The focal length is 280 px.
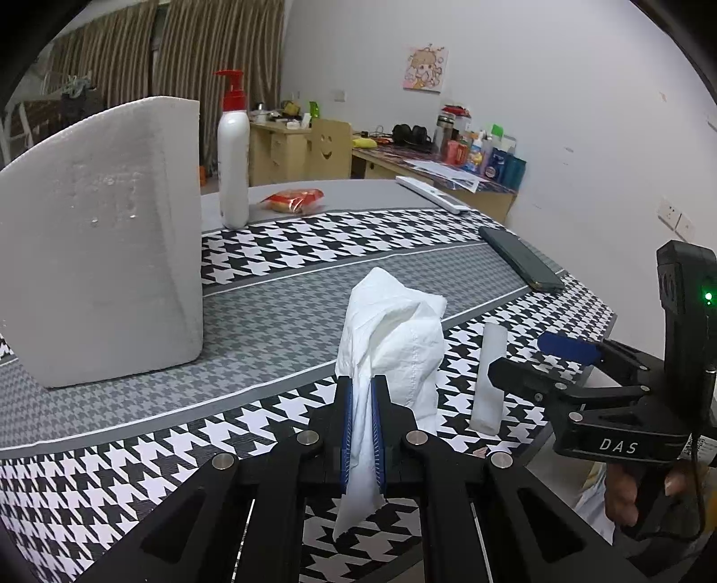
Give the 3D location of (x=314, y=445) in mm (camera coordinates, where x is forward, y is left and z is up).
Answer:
(76, 14, -40)

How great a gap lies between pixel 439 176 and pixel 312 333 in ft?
2.375

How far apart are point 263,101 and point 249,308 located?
12.375 ft

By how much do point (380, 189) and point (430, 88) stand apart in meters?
1.202

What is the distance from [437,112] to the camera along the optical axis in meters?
1.148

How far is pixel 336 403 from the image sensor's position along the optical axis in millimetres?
99

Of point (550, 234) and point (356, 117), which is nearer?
point (550, 234)

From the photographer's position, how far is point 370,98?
58.79 inches

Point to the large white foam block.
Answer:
(99, 241)

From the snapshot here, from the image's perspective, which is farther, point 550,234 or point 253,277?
point 550,234

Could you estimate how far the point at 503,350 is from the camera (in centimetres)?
19.5

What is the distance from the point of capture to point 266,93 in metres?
2.540

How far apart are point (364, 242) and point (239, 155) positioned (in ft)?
0.591

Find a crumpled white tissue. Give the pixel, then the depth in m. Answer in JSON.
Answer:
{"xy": [393, 340], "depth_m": 0.143}

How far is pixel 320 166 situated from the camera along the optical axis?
1140 mm

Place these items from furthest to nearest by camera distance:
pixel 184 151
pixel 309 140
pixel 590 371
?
1. pixel 309 140
2. pixel 590 371
3. pixel 184 151

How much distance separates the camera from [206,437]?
12.7 centimetres

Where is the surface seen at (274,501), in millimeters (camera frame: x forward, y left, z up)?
(53, 21, -45)

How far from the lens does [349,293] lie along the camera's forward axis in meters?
0.244
